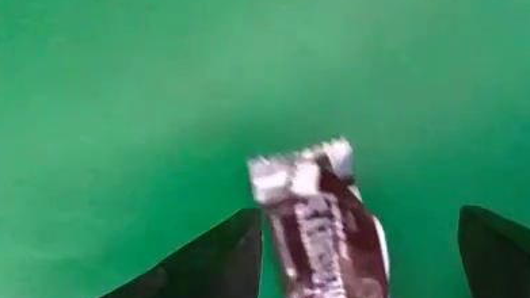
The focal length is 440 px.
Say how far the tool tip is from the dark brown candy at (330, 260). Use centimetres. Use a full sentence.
From the fingertips, the distance to the dark brown candy at (330, 260) comes to 2.2 cm.
